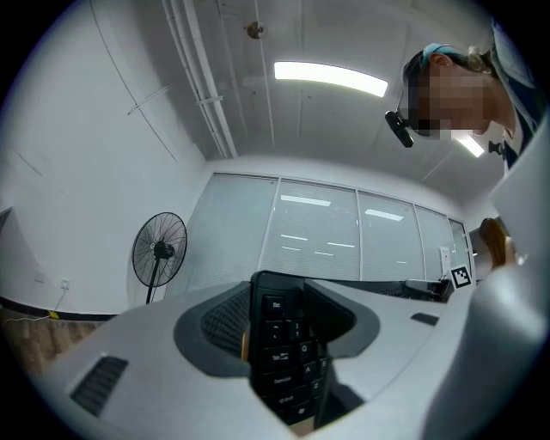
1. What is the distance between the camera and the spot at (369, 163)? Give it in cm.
The depth is 135 cm.
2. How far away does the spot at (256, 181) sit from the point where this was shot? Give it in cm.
Depth: 138 cm.
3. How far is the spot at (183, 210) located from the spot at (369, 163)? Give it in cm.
Roughly 230 cm in a straight line.
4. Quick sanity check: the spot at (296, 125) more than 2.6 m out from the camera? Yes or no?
no
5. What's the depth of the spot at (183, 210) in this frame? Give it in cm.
Maybe 128 cm.
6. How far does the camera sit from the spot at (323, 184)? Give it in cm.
127 cm from the camera.
